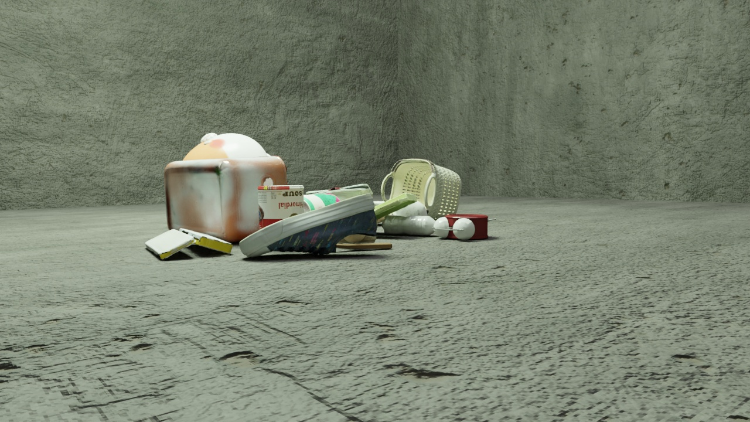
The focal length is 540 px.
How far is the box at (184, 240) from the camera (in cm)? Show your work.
Opposite edges: (147, 249), (230, 243)
True size ≈ 15.3 cm
Size in the image = √((230 − 147)² + (249 − 243)²) = 83 px
Distance = focal length × true size / size in the image = 540 × 15.3 / 83 = 99.5 cm
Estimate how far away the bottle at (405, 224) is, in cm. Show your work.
Opposite edges: (382, 225), (433, 225)
True size ≈ 11.5 cm
Size in the image = 433 − 382 = 51 px
Distance = focal length × true size / size in the image = 540 × 11.5 / 51 = 121.8 cm
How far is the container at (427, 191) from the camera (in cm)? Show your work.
Opposite edges: (384, 176), (459, 203)
True size ≈ 23.0 cm
Size in the image = √((459 − 384)² + (203 − 176)²) = 80 px
Distance = focal length × true size / size in the image = 540 × 23.0 / 80 = 155.2 cm
